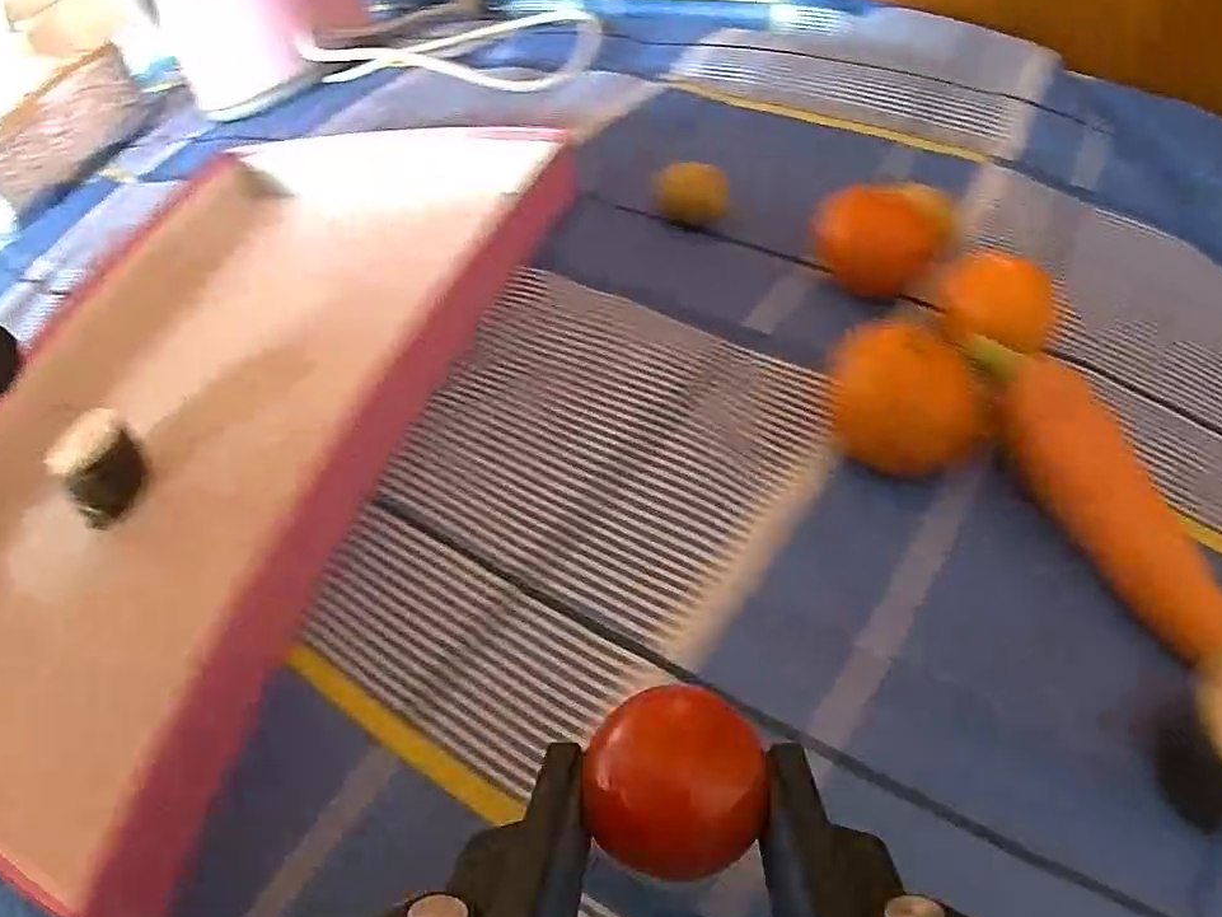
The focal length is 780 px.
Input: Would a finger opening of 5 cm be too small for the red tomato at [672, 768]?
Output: no
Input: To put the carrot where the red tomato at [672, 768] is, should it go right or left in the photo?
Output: left
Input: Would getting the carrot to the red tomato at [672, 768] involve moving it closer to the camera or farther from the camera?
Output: closer
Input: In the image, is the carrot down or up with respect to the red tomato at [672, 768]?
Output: up
